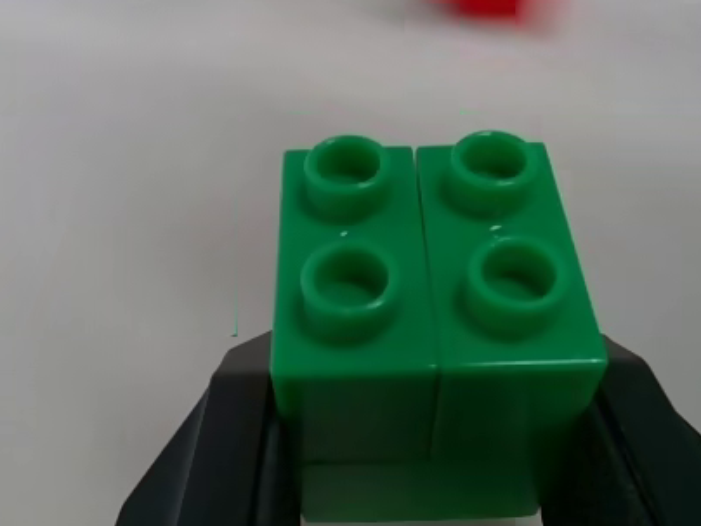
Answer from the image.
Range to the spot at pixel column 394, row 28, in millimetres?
approximately 199 millimetres
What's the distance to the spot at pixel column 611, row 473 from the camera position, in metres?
approximately 0.065 metres
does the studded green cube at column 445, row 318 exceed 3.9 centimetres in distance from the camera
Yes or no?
yes
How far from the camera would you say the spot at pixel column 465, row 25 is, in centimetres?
approximately 19.7 centimetres
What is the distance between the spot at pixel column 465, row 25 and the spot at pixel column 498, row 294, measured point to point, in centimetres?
approximately 14.4 centimetres
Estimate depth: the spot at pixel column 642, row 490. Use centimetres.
approximately 6.1 centimetres
